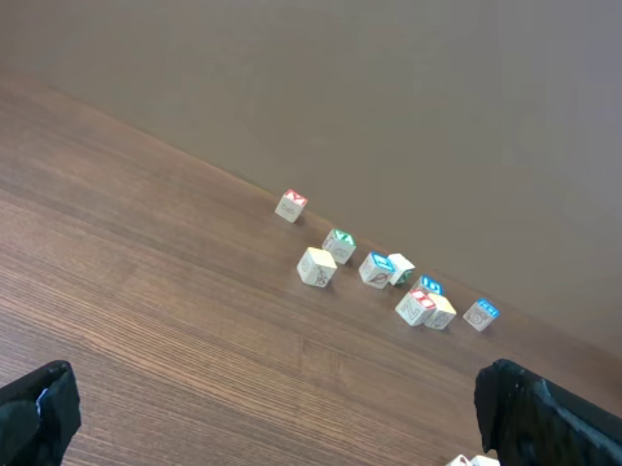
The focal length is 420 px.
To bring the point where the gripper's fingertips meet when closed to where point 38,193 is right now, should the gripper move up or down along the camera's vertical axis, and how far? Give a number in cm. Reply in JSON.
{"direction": "up", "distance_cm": 7.0}

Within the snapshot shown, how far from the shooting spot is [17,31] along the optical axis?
52.9cm

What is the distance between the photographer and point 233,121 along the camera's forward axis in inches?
22.94

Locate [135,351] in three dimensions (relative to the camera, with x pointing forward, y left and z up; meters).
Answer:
(0.286, 0.123, -0.083)

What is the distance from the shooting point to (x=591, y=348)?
2.435ft

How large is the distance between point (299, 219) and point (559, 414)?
0.53m

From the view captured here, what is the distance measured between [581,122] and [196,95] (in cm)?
51.7

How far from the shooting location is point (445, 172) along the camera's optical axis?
0.61 metres

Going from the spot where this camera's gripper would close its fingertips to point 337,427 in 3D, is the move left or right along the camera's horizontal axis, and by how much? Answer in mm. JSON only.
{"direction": "right", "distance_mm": 27}

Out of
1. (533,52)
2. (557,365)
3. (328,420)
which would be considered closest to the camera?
(328,420)

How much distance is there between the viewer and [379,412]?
358mm

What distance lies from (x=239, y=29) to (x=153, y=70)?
0.13 metres

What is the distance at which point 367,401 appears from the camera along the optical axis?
36.1 cm

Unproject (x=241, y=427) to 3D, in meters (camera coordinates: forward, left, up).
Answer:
(0.280, 0.047, -0.132)

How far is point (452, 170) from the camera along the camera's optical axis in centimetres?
61.2

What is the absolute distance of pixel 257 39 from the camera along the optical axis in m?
0.54

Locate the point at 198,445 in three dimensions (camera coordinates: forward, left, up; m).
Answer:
(0.255, 0.069, -0.132)

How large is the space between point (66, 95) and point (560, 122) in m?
0.67

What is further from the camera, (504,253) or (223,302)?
(504,253)

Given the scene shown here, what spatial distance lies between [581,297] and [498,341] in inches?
8.69

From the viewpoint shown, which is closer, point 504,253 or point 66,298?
point 66,298

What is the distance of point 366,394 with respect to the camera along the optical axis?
368 mm

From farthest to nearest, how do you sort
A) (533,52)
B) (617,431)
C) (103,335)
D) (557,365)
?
(557,365), (533,52), (103,335), (617,431)

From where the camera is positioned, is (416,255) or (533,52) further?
(416,255)

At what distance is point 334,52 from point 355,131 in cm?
10.7

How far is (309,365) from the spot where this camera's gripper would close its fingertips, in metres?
0.28

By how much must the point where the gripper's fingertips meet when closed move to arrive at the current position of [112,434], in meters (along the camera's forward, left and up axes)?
(0.139, 0.108, -0.082)
